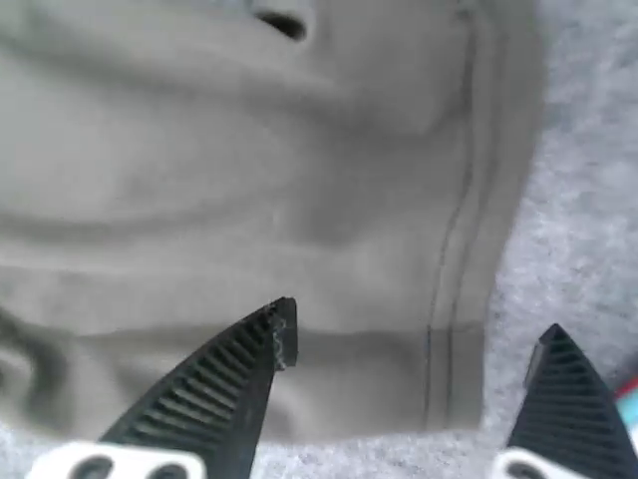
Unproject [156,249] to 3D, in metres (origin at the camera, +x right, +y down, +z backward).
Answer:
(-0.053, 0.005, -0.152)

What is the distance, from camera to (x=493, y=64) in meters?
0.124

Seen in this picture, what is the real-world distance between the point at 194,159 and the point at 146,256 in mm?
39

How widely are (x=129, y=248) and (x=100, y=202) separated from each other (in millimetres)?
18

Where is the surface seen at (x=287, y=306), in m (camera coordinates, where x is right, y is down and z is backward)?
(-0.008, 0.021, -0.131)

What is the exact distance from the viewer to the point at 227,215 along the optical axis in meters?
0.146

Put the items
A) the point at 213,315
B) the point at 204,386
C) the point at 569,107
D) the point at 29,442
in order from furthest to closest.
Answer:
the point at 29,442
the point at 213,315
the point at 569,107
the point at 204,386

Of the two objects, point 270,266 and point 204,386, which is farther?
point 270,266

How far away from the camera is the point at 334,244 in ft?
0.492

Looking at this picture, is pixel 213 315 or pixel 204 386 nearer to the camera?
pixel 204 386

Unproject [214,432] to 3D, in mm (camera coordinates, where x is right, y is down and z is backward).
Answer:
(-19, 36, -84)

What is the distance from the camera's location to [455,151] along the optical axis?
5.30 inches

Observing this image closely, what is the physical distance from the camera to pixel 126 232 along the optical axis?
5.90 inches

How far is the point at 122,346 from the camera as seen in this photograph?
16.8 centimetres

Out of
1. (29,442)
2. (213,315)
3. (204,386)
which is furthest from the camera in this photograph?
(29,442)

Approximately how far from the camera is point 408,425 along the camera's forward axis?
189 millimetres

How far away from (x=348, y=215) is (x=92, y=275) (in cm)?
9.1

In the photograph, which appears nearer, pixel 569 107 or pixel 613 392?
pixel 569 107

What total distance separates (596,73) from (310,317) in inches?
4.52

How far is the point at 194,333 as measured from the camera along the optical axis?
0.165 metres

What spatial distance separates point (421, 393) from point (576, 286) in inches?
2.77

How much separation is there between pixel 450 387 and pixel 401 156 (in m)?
0.098

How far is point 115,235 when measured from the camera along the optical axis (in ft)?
0.494
